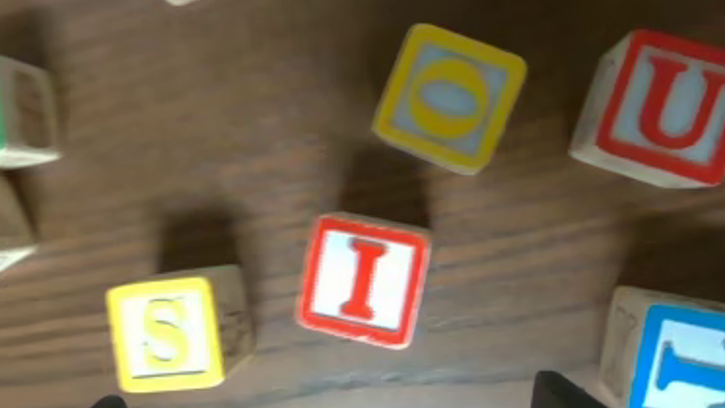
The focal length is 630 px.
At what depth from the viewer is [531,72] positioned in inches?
7.34

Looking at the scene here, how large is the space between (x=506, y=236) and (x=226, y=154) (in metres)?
0.09

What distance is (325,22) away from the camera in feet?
0.64

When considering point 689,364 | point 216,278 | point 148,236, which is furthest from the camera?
point 148,236

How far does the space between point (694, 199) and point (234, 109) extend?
136 mm

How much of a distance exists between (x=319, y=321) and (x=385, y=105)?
0.06 metres

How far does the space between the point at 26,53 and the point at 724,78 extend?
0.21 metres

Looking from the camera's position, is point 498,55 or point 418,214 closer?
point 498,55

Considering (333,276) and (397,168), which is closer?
(333,276)

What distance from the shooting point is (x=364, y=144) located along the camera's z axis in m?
0.19

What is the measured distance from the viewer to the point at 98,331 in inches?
8.03

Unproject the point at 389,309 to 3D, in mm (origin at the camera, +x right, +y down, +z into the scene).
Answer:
(7, 27, 161)

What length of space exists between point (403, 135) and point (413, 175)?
3.2 cm

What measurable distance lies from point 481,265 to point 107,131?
127 mm

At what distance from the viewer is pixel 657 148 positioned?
0.15 meters

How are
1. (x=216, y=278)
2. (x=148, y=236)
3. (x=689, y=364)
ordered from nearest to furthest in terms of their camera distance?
(x=689, y=364) < (x=216, y=278) < (x=148, y=236)

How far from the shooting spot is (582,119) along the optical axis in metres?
0.18

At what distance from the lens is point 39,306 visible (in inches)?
8.13

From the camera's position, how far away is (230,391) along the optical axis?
0.651ft

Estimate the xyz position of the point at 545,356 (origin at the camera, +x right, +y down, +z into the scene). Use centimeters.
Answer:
(5.3, 4.4, 18.7)

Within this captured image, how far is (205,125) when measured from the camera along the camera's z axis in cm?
19.9

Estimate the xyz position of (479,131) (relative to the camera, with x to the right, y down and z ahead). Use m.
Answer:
(0.028, -0.018, 0.158)

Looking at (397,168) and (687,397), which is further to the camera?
(397,168)
